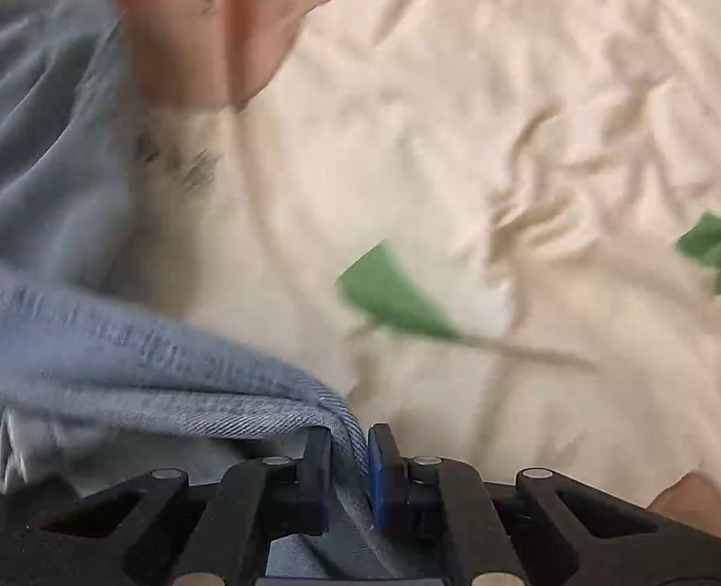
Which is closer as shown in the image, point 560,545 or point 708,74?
point 560,545

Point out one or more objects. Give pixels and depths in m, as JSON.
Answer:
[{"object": "sheet", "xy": [530, 127], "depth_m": 0.256}]

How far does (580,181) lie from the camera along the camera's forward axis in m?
0.249

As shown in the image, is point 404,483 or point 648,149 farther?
point 648,149

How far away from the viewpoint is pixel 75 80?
23.6 centimetres

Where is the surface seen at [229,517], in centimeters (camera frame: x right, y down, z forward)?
(-2.0, 3.5, 7.2)

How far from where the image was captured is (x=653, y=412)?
0.226m

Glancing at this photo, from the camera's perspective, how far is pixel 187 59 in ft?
0.940

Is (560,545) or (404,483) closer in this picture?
(560,545)

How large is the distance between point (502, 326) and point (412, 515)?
164mm

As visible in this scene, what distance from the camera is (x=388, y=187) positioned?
0.865 feet

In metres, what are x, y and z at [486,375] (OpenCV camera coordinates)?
(0.061, 0.039, 0.236)

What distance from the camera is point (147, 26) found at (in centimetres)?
29.5

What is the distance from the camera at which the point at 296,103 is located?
27.7 cm

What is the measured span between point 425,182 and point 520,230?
0.055 m

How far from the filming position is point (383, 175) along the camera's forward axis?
0.265 meters

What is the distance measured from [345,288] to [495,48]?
16.6cm

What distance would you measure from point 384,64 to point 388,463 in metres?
0.239
